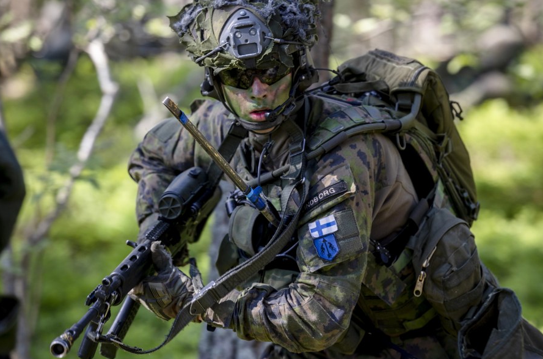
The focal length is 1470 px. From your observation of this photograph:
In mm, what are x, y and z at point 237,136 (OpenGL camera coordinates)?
(-150, 188, -6469)

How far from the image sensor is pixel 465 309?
6080 mm

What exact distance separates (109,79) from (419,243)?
741cm

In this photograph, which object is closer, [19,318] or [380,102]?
[380,102]

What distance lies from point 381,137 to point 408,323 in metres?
0.88

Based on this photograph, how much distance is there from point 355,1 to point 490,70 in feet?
12.5

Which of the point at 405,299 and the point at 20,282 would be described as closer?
the point at 405,299

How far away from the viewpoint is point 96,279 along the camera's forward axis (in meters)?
16.9

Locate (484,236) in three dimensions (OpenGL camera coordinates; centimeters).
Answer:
(249, -67, -1726)

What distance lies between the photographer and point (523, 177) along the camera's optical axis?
1972 centimetres

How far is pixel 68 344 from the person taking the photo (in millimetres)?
4967

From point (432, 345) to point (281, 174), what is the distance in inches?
47.2

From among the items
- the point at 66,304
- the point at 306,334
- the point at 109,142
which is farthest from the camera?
the point at 66,304

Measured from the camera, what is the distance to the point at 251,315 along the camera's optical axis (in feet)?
18.6

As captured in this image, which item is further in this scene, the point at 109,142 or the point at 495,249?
the point at 495,249

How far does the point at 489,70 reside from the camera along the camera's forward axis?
27161 millimetres

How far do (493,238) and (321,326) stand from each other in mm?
11764

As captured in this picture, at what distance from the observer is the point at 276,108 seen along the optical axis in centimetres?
585

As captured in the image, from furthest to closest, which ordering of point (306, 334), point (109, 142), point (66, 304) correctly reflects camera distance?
point (66, 304), point (109, 142), point (306, 334)

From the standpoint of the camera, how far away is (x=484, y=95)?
2630 centimetres

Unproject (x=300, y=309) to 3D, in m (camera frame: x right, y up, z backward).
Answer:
(0.11, -0.49, -5.55)

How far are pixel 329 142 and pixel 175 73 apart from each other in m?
20.6

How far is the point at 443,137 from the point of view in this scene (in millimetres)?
6664
